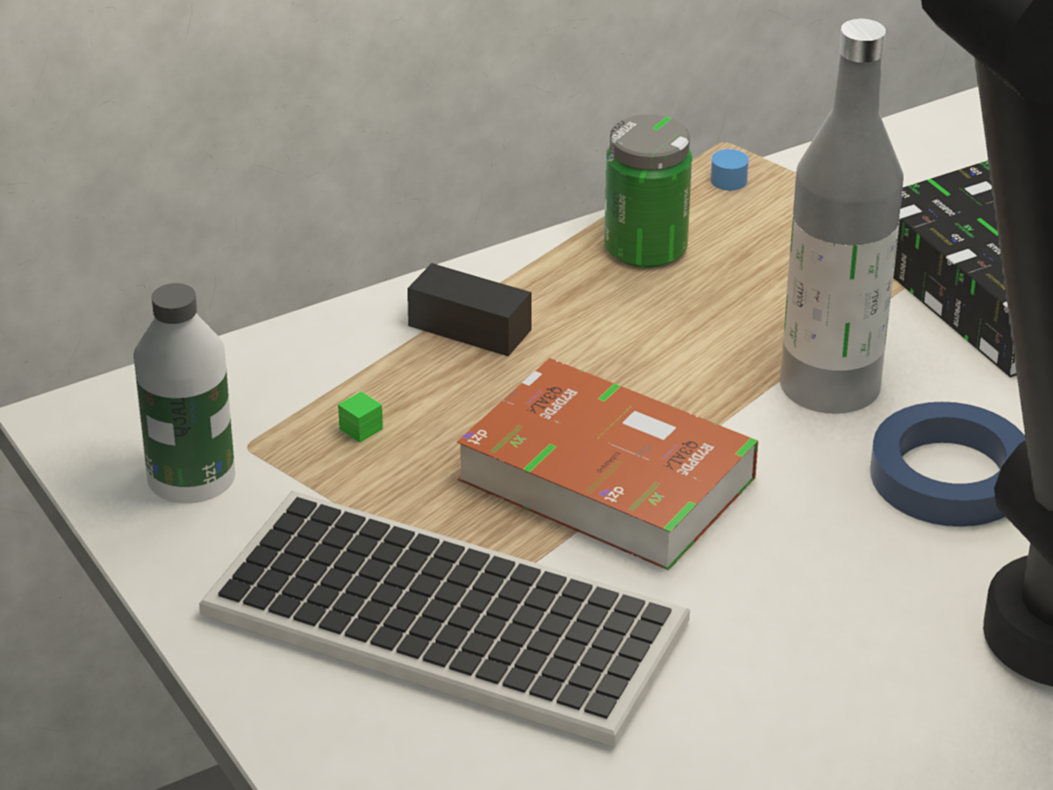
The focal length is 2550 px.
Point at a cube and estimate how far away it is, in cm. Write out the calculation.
Location: (360, 416)
Endpoints: (339, 429), (381, 404)
Size in pixels = √((381 − 339)² + (429 − 404)²) = 49 px
Actual size ≈ 3.7 cm
Depth = focal length × actual size / size in pixels = 2550 × 3.7 / 49 = 192.6 cm
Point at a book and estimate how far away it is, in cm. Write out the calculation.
Location: (608, 462)
Endpoints: (492, 410), (725, 510)
Size in pixels = √((725 − 492)² + (510 − 410)²) = 254 px
Actual size ≈ 18.3 cm
Depth = focal length × actual size / size in pixels = 2550 × 18.3 / 254 = 183.7 cm
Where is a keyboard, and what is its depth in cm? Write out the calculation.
Location: (449, 616)
Endpoints: (244, 547), (654, 678)
Size in pixels = √((654 − 244)² + (678 − 547)²) = 430 px
Actual size ≈ 30.2 cm
Depth = focal length × actual size / size in pixels = 2550 × 30.2 / 430 = 179.1 cm
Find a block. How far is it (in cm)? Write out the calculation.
Location: (469, 309)
Endpoints: (407, 290), (531, 327)
Size in pixels = √((531 − 407)² + (327 − 290)²) = 129 px
Actual size ≈ 9.9 cm
Depth = focal length × actual size / size in pixels = 2550 × 9.9 / 129 = 195.7 cm
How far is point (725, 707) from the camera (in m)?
1.640
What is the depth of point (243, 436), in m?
1.863
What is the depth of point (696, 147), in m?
2.576
